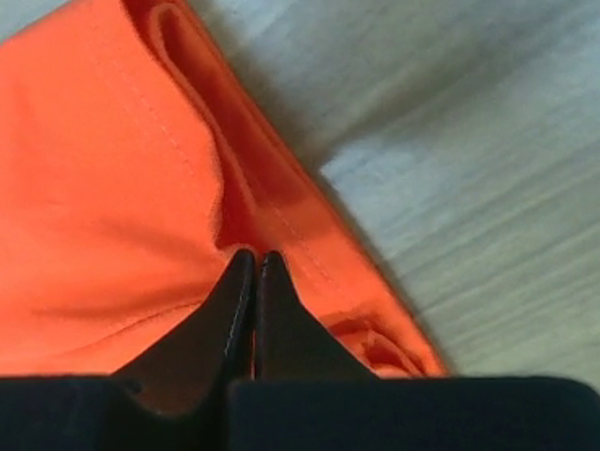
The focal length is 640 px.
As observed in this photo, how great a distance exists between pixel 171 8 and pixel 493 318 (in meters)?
0.126

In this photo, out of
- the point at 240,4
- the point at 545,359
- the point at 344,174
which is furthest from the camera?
the point at 545,359

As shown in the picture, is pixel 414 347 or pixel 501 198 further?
pixel 414 347

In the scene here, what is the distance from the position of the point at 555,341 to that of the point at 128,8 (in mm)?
152

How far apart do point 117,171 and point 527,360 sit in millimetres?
136

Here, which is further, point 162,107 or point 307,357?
point 162,107

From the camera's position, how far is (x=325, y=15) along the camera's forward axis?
0.151 meters

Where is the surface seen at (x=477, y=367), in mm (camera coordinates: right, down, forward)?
(55, 44, 203)

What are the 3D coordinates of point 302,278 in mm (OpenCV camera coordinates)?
(1, 15, 192)

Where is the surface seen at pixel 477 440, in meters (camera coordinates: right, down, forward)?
(0.009, 0.010, 0.032)

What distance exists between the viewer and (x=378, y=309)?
193 mm

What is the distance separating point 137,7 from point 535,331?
0.144 m

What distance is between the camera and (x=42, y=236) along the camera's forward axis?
20.8cm

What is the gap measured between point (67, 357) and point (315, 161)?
0.134 m

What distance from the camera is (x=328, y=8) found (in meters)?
0.150

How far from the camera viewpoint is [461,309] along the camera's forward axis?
19.2 centimetres

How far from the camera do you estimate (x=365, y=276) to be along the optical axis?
0.614ft

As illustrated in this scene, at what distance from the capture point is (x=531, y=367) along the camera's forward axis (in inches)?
7.83

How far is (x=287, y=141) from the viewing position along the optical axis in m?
0.172

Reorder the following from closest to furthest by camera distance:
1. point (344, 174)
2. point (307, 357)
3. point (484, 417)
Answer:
point (484, 417), point (307, 357), point (344, 174)

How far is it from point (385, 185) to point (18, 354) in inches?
6.39

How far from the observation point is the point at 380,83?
15.8 cm
